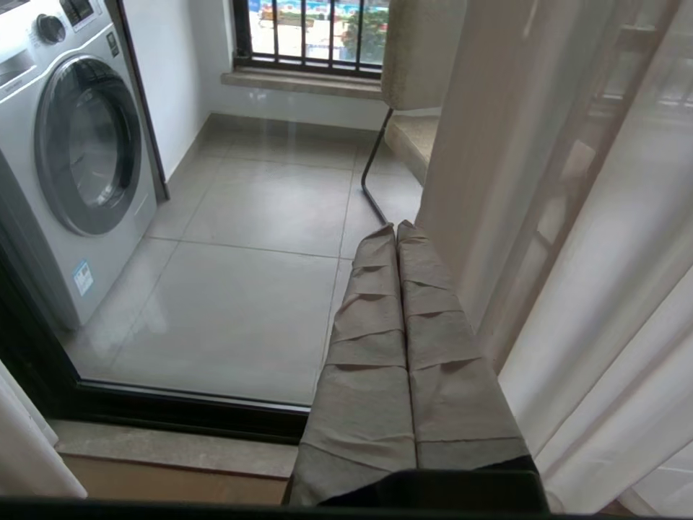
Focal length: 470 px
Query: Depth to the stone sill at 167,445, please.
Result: 43.5 in
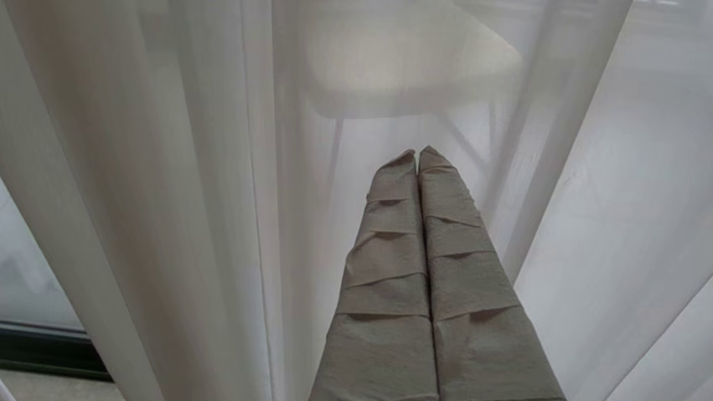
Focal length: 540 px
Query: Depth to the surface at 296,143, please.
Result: 20.8 in
